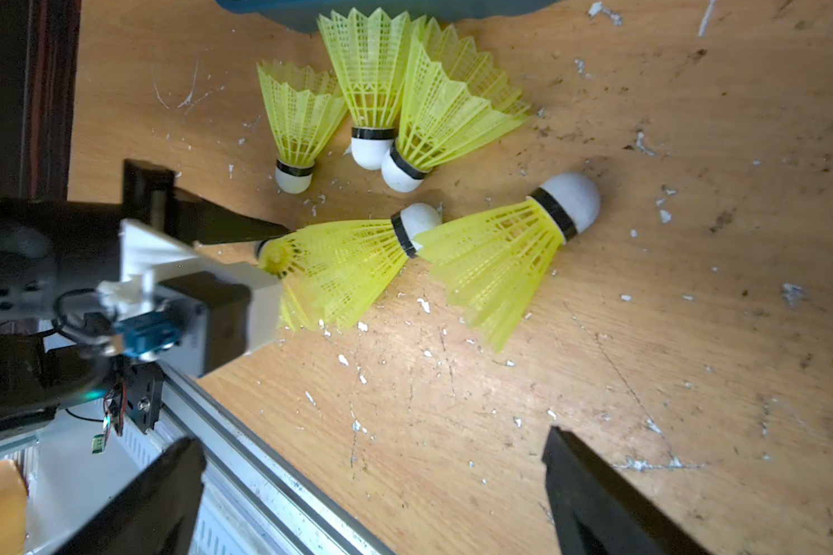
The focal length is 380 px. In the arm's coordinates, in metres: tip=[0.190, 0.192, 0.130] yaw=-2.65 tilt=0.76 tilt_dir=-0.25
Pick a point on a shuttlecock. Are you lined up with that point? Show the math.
Shuttlecock: pixel (339, 267)
Going straight down, the gripper lands at: (500, 351)
Error right in the picture ≈ -0.086 m
Error up in the picture ≈ 0.039 m
Picture right, in the arm's axes = (cos(yaw), sin(yaw)) = (cos(-2.65), sin(-2.65)) = (-0.882, -0.472)
Picture up, in the arm's axes = (-sin(yaw), cos(yaw)) = (0.472, -0.882)
Move = error right × picture right + error up × picture up = -0.086 × (-0.882, -0.472) + 0.039 × (0.472, -0.882) = (0.094, 0.006) m
Goal = tip + move = (0.190, 0.192) + (0.094, 0.006) = (0.284, 0.198) m
Length of the move = √(0.094² + 0.006²) = 0.094 m
Lined up (within 0.02 m)? 0.094 ≥ 0.02, so no
